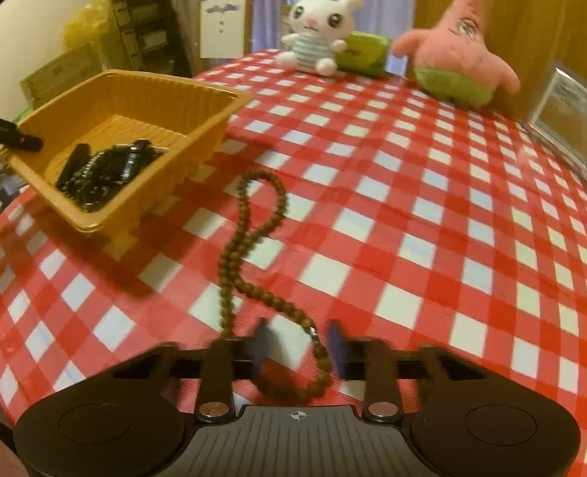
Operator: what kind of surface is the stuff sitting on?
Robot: Red and white checkered tablecloth
Operator: I'd like to know which is nearer the camera: the surface at (225, 220) or the surface at (234, 86).
Robot: the surface at (225, 220)
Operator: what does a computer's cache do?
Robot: It keeps frequently used data in fast storage so it can be accessed more quickly.
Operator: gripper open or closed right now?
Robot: Looks open
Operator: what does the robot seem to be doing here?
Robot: It seems to be reaching for the brown bead string on the table, maybe to pick it up.
